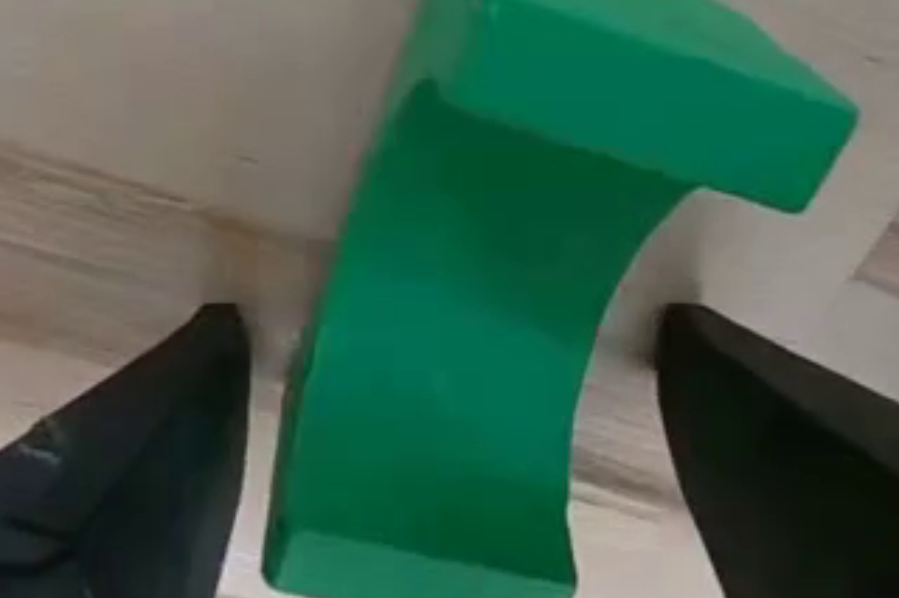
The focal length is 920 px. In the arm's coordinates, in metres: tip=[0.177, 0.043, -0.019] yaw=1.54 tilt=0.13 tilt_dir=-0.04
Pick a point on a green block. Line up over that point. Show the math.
Green block: at (476, 343)
Spot straight below the gripper: (477, 349)
Gap right in the image ≈ -0.002 m
Gap up in the image ≈ 0.015 m
Image right, in the arm's axes = (cos(yaw), sin(yaw)) = (cos(1.54), sin(1.54)) = (0.031, 1.000)
Image up, in the arm's axes = (-sin(yaw), cos(yaw)) = (-1.000, 0.031)
Move = gap right × image right + gap up × image up = -0.002 × (0.031, 1.000) + 0.015 × (-1.000, 0.031) = (-0.015, -0.002) m
New position = tip + move = (0.177, 0.043) + (-0.015, -0.002) = (0.162, 0.041) m
Length of the move = √((-0.015)² + (-0.002)²) = 0.015 m
Lined up already (within 0.02 m)? 0.015 < 0.02, so yes
